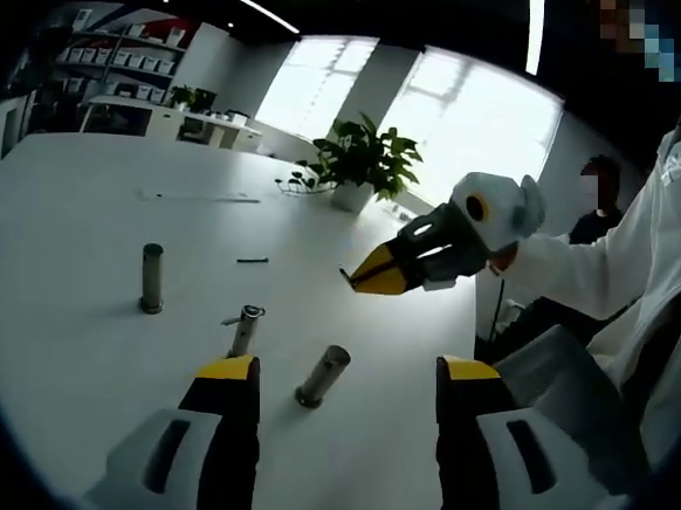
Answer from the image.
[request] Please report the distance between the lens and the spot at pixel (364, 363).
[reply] I'd say 0.266 meters.
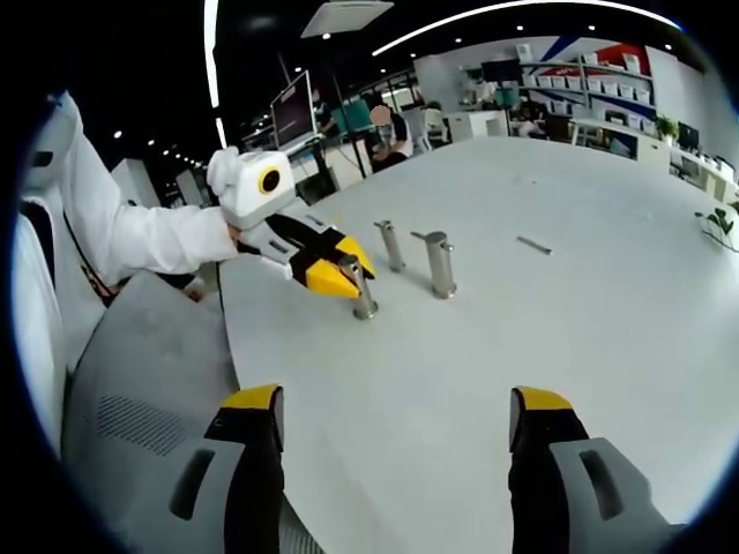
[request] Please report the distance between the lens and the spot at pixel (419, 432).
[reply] I'd say 0.145 meters.
